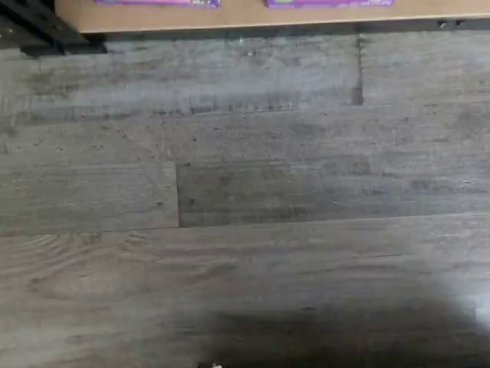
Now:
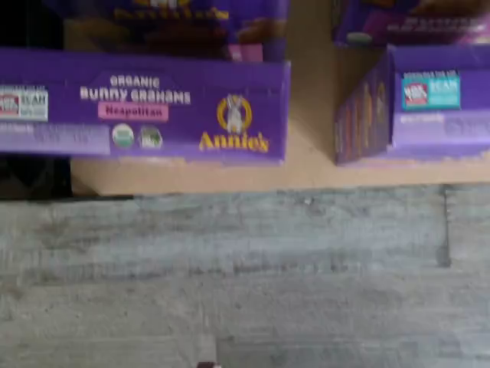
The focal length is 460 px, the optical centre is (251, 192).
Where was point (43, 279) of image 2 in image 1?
[32, 119]
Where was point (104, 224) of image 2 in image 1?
[83, 73]
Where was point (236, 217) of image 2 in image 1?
[192, 67]
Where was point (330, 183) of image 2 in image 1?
[262, 20]
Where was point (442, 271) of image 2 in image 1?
[356, 108]
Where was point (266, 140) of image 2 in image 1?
out of view
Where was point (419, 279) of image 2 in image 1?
[338, 114]
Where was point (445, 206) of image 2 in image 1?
[359, 56]
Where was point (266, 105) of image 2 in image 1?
out of view
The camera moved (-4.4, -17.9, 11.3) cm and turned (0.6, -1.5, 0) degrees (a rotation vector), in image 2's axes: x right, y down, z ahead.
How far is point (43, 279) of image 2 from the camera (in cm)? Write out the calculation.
Match in image 1: (32, 119)
Lens distortion: small
With the camera's turn undone = (32, 119) rotated by (-0.6, 1.5, 0) degrees = (47, 125)
Shift in y = 125 − 279 = -154 px
Pixels from centre = 125 − 192 = -67 px
Depth = (focal length × move down − pixels from centre × move ahead) ÷ shift = (460 × (-17.9) − (-67) × 11.3) ÷ (-154) = (-8234 − (-757.1)) ÷ (-154) = -7476.9 ÷ (-154) = 48.6 cm
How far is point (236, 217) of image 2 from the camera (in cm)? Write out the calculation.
Match in image 1: (192, 67)
Lens distortion: small
With the camera's turn undone = (192, 67) rotated by (-0.6, 1.5, 0) degrees = (204, 73)
Shift in y = 73 − 217 = -144 px
Pixels from centre = 73 − 192 = -119 px
Depth = (focal length × move down − pixels from centre × move ahead) ÷ shift = (460 × (-17.9) − (-119) × 11.3) ÷ (-144) = (-8234 − (-1344.7)) ÷ (-144) = -6889.3 ÷ (-144) = 47.8 cm
